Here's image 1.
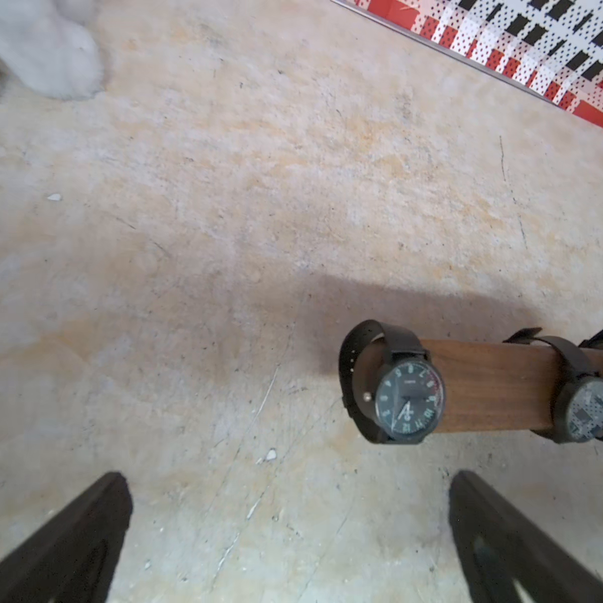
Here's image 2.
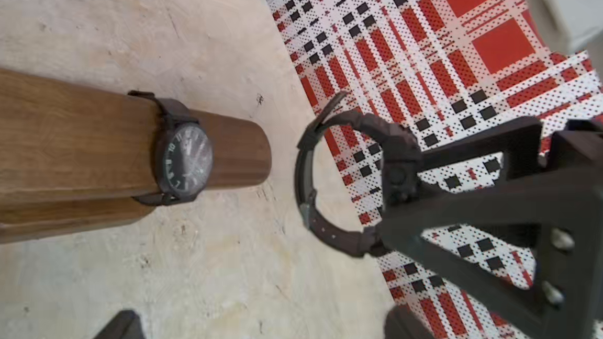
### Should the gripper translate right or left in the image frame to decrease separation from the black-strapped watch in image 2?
Left

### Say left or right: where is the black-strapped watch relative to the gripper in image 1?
Right

